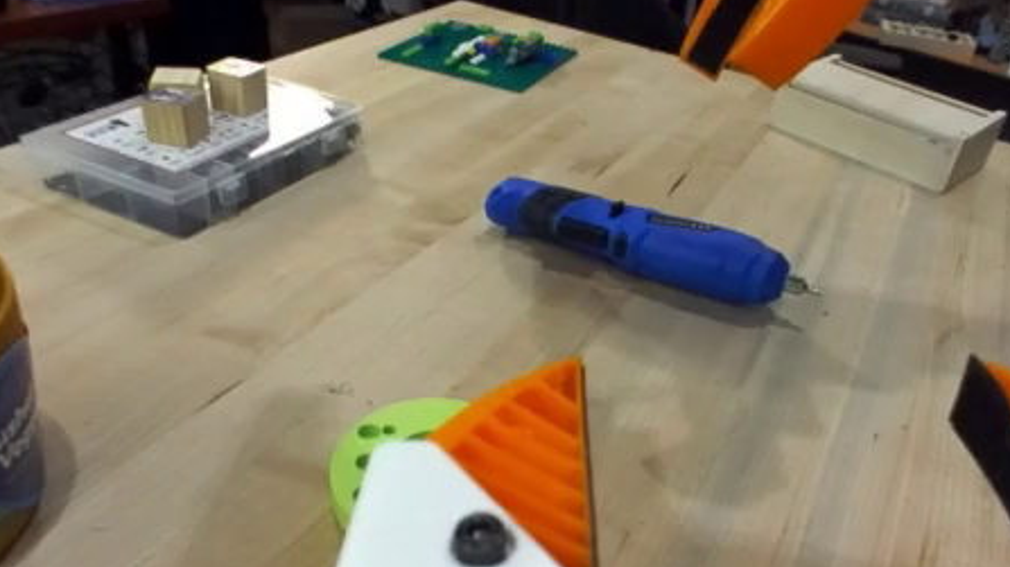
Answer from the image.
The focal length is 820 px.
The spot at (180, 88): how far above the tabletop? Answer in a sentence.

Its height is 2.7 inches.

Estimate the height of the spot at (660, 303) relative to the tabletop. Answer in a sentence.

It's 0.0 inches up.

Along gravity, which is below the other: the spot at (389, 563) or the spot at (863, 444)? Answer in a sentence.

It's the spot at (863, 444).

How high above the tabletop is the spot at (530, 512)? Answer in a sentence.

It's 8.2 inches up.

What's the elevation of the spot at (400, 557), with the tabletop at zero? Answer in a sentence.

Its height is 8.3 inches.

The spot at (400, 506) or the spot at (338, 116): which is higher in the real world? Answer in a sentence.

It's the spot at (400, 506).

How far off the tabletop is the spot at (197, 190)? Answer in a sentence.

It's 1.0 inches up.

